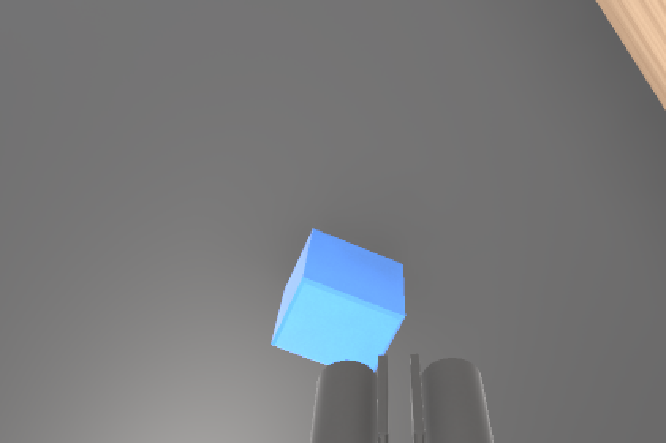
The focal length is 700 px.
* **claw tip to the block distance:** 66 millimetres
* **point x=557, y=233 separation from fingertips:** 112 millimetres
